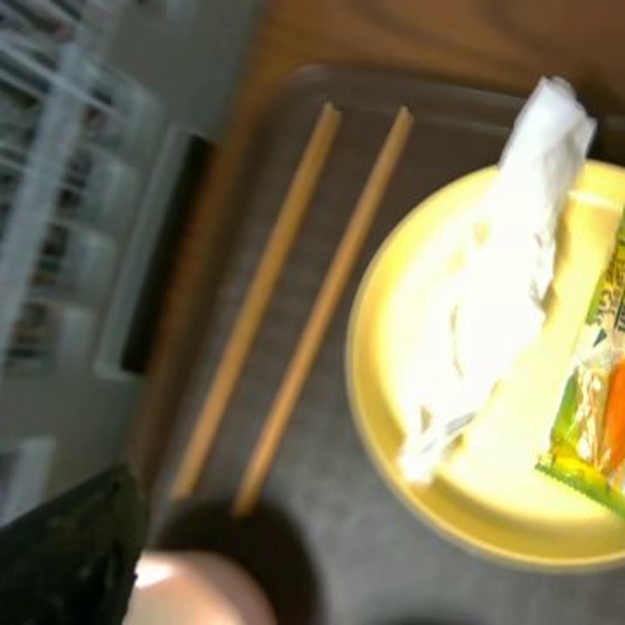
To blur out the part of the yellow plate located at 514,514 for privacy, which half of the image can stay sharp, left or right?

left

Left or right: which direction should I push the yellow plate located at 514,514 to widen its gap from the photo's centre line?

right

